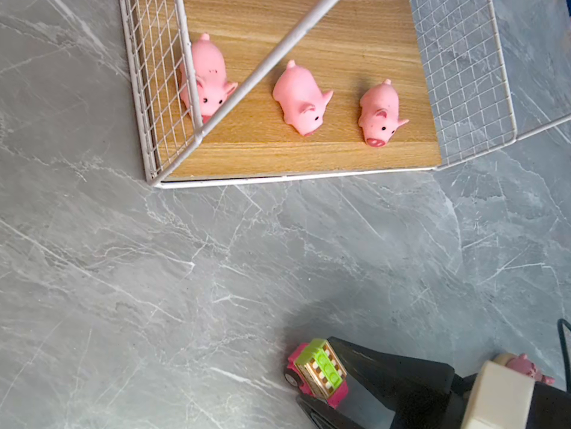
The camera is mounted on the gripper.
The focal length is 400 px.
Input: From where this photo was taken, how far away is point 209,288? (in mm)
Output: 273mm.
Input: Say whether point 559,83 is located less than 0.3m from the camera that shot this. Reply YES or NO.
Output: NO.
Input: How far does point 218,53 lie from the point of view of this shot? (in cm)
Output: 27cm.
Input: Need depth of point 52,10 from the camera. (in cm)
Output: 25cm.
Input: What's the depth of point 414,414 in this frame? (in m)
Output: 0.29m.
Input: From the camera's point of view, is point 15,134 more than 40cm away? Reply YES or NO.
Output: NO.
